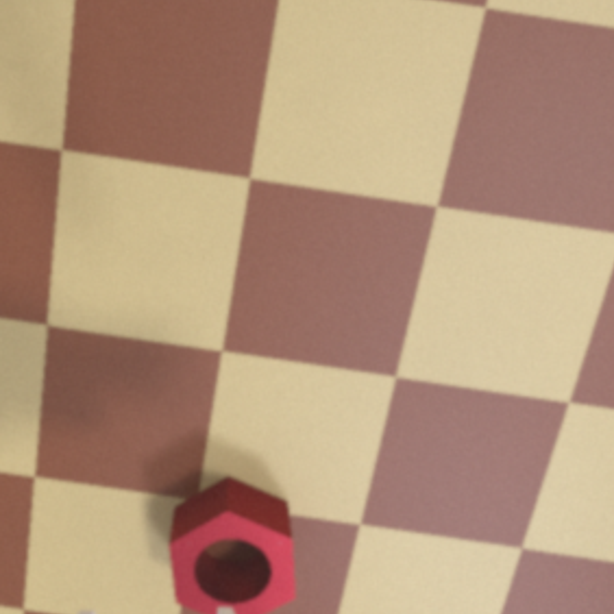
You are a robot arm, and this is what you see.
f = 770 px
1. What's the depth to the nut at x=223, y=578? Report lengths in inches.
8.5
2. How far from the nut at x=223, y=578 is the spot at pixel x=160, y=567? Report lengths in inches.
0.8
3. How far back from the lens is the spot at pixel x=240, y=186? Report lengths in inches.
7.3
